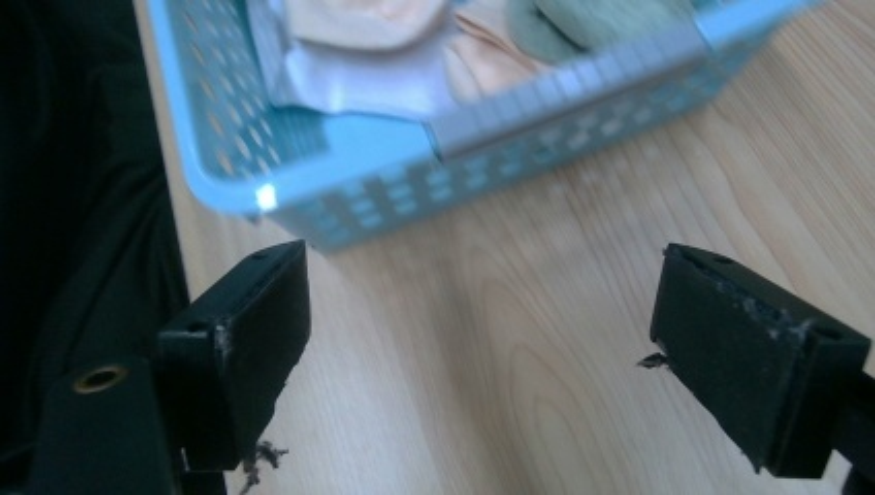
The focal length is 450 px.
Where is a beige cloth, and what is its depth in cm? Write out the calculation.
Pixel: (353, 25)
Edges: (289, 25), (436, 25)
Size in the image = 436 - 289 = 147 px
True size ≈ 6.7 cm
Depth = focal length * true size / size in the image = 450 * 6.7 / 147 = 20.5 cm
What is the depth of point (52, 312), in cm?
23.5
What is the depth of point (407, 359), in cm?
18.4
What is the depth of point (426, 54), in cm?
21.0
